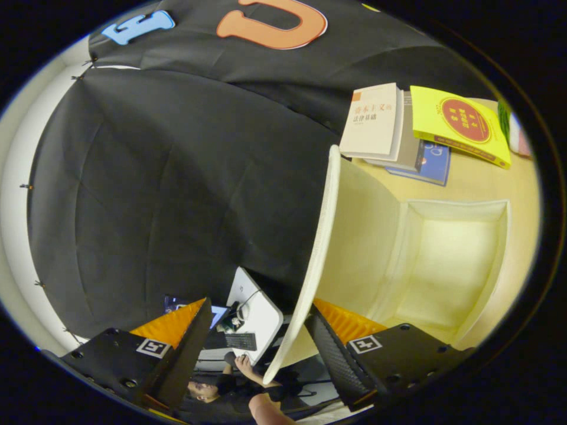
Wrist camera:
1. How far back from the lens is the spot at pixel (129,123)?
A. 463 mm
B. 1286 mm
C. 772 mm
A
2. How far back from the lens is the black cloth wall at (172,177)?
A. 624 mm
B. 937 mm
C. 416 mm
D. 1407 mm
A
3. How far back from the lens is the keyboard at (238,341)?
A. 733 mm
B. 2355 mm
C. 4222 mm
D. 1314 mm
A
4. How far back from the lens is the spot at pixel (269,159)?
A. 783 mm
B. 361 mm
A
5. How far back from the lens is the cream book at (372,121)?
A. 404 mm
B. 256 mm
A
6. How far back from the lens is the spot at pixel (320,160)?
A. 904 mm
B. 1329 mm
A
